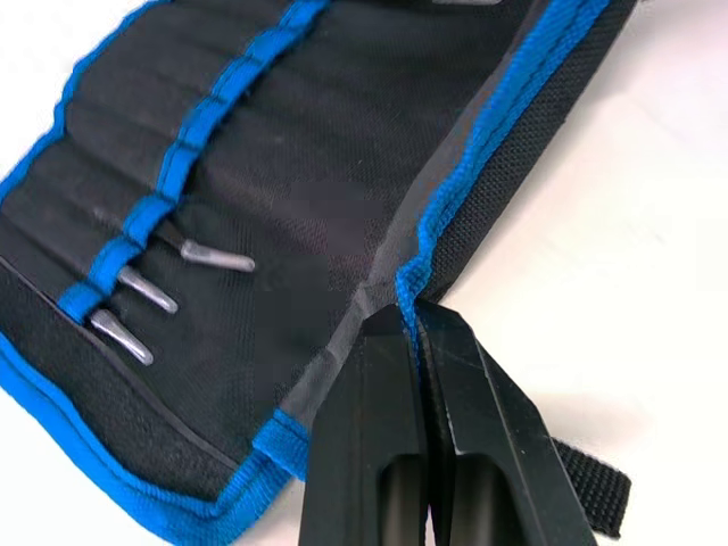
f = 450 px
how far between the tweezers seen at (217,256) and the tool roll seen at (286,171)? 3.5 centimeters
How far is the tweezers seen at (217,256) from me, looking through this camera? 14.1 centimeters
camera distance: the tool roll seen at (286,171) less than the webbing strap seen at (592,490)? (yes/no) no
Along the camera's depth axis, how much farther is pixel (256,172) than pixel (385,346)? 7.3 centimeters
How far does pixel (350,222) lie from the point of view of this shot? 12.8 centimeters
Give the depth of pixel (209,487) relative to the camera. 11.2 centimeters
